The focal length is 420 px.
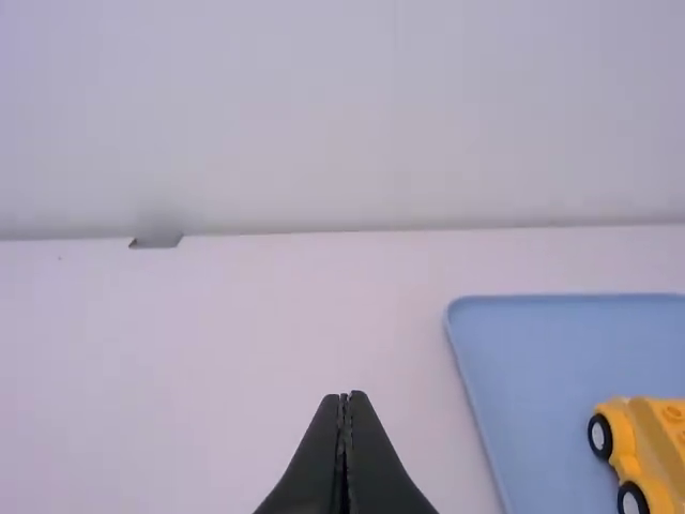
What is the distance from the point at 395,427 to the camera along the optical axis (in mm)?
311

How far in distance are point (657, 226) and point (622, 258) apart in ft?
0.416

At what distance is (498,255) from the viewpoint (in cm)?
51.7

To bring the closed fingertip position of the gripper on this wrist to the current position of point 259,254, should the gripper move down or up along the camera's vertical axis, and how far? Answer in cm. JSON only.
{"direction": "up", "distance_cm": 4.4}

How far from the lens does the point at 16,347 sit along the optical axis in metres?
0.389

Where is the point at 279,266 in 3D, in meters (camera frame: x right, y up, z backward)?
(-0.076, -0.005, -0.502)

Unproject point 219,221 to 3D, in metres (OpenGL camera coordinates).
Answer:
(-0.174, 0.057, -0.590)

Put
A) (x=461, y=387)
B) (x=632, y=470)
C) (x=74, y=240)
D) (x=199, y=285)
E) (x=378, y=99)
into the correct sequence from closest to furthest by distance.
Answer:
1. (x=632, y=470)
2. (x=461, y=387)
3. (x=199, y=285)
4. (x=378, y=99)
5. (x=74, y=240)

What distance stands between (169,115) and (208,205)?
123 mm

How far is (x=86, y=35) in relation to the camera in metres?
0.471

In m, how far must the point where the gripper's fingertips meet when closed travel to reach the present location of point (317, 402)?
0.250

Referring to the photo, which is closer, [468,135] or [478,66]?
[478,66]

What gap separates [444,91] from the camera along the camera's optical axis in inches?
20.00

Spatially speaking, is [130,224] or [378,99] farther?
[130,224]

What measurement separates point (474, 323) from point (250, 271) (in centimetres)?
25.6

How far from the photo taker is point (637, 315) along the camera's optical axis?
0.414 meters

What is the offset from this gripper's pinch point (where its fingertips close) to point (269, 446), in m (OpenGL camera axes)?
(-0.054, -0.097, -0.205)

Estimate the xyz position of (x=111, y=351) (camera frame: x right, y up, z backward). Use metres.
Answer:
(-0.213, -0.082, -0.383)

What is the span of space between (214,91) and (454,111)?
29.4 cm

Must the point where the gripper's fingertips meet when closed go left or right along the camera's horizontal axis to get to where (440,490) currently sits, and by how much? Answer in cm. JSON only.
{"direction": "right", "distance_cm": 6.2}

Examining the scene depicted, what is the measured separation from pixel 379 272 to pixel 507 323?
0.497 feet

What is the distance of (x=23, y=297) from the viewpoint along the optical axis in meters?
0.456

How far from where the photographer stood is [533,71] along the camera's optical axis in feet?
1.635

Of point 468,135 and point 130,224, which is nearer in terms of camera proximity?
point 468,135

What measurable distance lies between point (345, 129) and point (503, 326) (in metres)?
0.302

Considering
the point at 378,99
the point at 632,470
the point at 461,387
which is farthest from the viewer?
the point at 378,99

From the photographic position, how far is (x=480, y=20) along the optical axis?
0.471 meters
